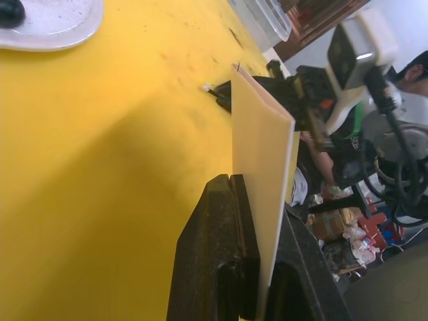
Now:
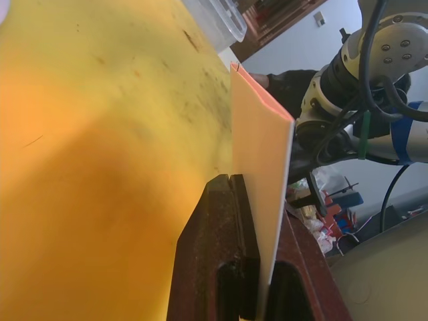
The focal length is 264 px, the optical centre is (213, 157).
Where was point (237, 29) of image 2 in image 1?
[282, 29]
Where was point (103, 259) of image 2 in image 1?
[168, 221]
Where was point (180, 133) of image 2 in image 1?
[229, 123]
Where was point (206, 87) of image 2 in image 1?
hidden
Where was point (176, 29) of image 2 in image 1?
[223, 28]
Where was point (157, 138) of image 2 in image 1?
[209, 126]
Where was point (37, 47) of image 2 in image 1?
[115, 43]
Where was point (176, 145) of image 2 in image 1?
[225, 134]
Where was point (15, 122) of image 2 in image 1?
[102, 103]
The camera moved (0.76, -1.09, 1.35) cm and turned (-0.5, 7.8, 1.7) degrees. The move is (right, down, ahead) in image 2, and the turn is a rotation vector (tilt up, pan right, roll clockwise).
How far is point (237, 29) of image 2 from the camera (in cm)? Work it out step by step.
Match in image 1: (282, 29)
Lens distortion: small
Without the rotation = (282, 29) rotated by (0.5, -7.8, -1.7) degrees = (241, 28)
Shift in x = 241 - 237 = 4 px, too small to triangulate
Depth ~ 43.6 cm
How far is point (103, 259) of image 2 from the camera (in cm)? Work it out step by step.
Match in image 1: (168, 221)
Lens distortion: small
Without the rotation = (168, 221) rotated by (0.5, -7.8, -1.7) degrees = (132, 223)
Shift in y = 223 - 259 = -36 px
Pixels from centre = 223 - 157 = 66 px
Depth = (focal length * move down - pixels from centre * move ahead) / shift = (264 * (-1.09) - 66 * 1.35) / (-36) = (-287.76 - 89.1) / (-36) = -376.86 / (-36) = 10.5 cm
